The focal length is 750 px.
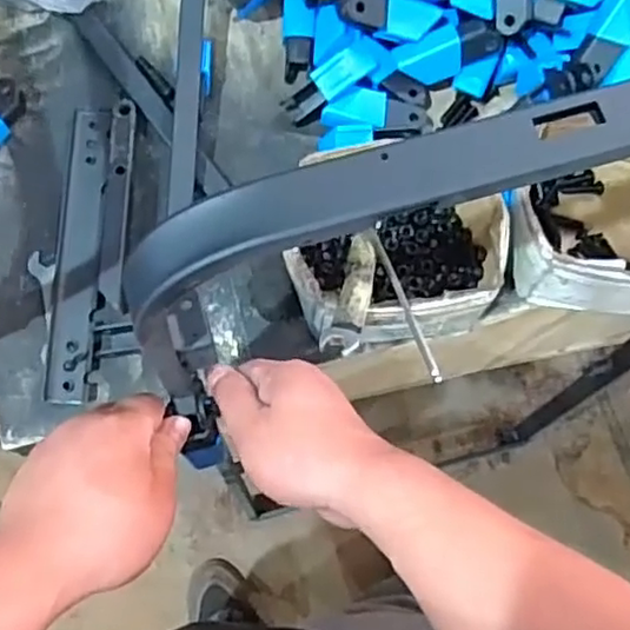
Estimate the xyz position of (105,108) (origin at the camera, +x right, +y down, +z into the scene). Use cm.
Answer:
(-18.5, -18.2, 65.1)

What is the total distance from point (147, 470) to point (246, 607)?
36.88 inches

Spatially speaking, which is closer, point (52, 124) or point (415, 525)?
point (415, 525)

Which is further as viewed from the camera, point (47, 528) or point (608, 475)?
point (608, 475)

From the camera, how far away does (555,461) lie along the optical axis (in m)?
1.382

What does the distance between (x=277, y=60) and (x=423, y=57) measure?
133 millimetres

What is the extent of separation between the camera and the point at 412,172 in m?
0.314

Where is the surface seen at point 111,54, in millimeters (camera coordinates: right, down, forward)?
(-184, -234, 662)

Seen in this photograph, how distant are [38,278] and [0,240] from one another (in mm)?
51

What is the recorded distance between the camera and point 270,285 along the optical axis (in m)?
0.600

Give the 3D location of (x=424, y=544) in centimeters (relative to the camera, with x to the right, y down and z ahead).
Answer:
(5.4, 11.5, 38.6)

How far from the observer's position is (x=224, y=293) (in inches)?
24.42

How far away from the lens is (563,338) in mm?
1298

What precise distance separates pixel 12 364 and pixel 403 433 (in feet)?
3.029

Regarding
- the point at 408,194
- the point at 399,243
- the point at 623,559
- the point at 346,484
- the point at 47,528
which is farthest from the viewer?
the point at 623,559

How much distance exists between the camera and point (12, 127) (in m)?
0.636

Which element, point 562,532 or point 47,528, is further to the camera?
point 562,532

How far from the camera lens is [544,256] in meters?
0.571

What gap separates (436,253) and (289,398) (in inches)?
9.95

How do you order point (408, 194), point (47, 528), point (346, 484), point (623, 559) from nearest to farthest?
point (408, 194), point (47, 528), point (346, 484), point (623, 559)

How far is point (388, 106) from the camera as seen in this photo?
649mm

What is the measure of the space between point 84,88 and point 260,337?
272 millimetres

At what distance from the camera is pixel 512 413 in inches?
55.43
